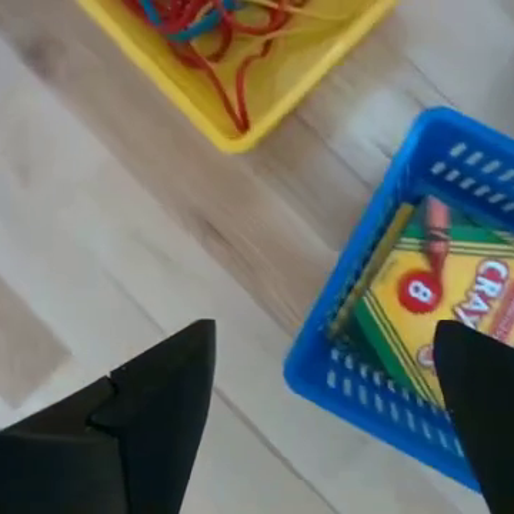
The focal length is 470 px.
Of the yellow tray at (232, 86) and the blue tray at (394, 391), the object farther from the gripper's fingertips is the yellow tray.
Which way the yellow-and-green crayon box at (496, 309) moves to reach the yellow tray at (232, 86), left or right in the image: left.
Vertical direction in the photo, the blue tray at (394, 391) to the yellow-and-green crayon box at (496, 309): up.
